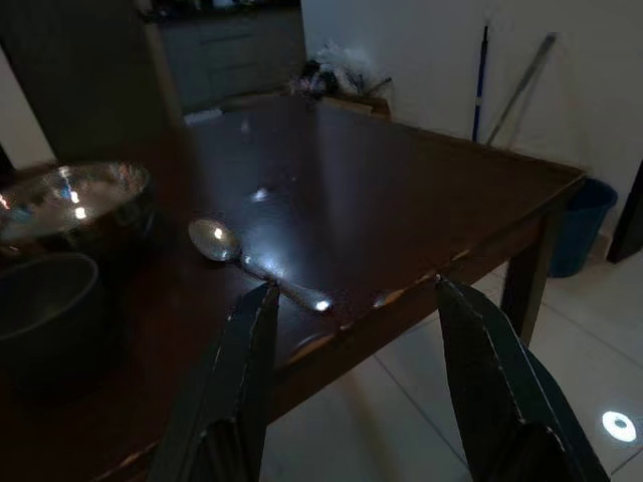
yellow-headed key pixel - not in frame
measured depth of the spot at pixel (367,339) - 35.0 cm
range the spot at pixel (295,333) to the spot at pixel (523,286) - 36.0 cm
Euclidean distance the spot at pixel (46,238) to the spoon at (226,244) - 15.2 cm
